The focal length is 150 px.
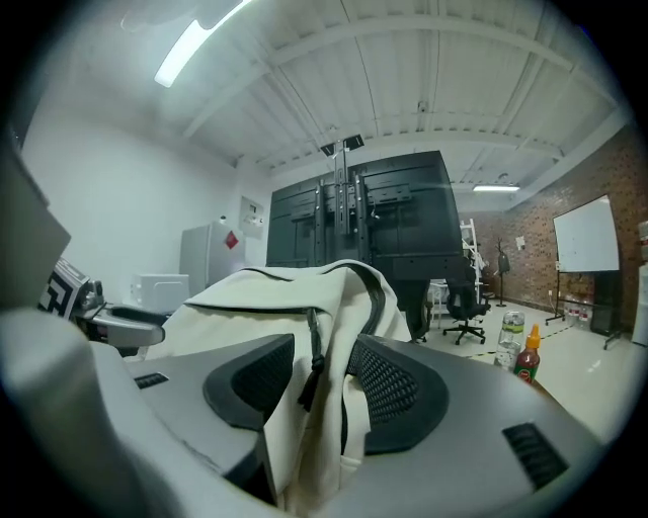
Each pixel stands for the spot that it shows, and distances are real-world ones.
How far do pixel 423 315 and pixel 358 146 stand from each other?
59.40 inches

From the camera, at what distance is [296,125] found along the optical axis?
169.2 centimetres

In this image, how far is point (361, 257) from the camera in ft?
2.096

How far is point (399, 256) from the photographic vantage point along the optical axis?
665 mm

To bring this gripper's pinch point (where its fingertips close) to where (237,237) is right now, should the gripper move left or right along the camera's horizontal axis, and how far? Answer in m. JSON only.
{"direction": "left", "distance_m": 0.963}

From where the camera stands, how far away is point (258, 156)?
219.5 cm

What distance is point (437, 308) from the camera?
2.508m

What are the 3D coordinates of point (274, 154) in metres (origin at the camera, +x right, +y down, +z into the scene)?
(-0.808, -1.735, 2.202)

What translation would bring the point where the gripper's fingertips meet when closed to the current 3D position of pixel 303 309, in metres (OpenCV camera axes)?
(-0.012, -0.005, 0.034)

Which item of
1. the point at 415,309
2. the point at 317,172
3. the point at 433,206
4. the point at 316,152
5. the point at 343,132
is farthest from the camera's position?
the point at 317,172

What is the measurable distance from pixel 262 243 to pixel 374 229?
2116 mm

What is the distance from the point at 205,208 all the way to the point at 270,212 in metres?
1.313

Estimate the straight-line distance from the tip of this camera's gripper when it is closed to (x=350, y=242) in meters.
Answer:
0.690

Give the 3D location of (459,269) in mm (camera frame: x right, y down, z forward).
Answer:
(600, 50, 547)

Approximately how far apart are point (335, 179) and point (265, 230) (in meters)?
2.023

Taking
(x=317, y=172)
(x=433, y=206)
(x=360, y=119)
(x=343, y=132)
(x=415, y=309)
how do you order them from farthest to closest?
1. (x=317, y=172)
2. (x=343, y=132)
3. (x=360, y=119)
4. (x=415, y=309)
5. (x=433, y=206)

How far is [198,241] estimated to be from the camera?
50.25 inches

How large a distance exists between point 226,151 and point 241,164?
344 millimetres

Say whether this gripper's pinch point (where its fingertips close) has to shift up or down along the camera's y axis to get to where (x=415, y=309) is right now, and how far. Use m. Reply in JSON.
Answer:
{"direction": "down", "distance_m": 0.423}

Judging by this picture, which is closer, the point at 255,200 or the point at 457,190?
the point at 255,200

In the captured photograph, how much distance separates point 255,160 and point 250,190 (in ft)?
2.020

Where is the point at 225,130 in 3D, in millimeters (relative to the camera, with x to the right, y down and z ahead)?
(-1363, -1785, 1532)

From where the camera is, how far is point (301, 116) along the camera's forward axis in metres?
1.549

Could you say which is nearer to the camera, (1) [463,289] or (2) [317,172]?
(1) [463,289]

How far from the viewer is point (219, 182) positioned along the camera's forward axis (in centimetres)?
185.6

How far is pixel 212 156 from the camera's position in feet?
5.651

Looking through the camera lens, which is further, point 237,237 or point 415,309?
point 237,237
